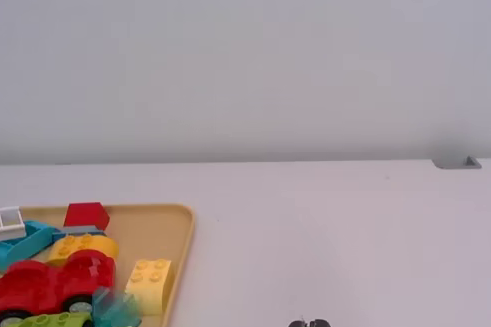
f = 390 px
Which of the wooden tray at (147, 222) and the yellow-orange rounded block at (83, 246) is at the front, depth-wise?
The yellow-orange rounded block.
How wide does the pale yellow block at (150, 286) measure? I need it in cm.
3.7 cm.
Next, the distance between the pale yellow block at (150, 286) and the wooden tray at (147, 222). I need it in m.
0.125 m.
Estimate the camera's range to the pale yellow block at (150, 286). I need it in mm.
330 mm.
